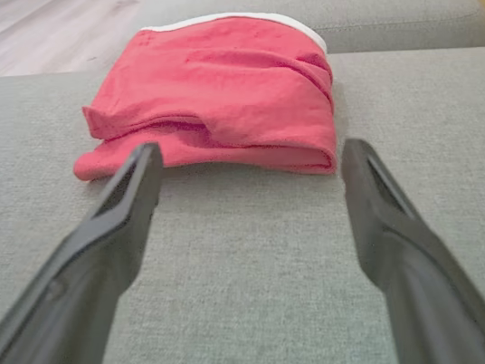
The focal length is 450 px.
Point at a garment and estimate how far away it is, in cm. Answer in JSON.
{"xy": [219, 81], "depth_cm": 27.2}
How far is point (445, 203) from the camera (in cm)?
23.1
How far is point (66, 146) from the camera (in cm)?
30.9
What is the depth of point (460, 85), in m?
0.34
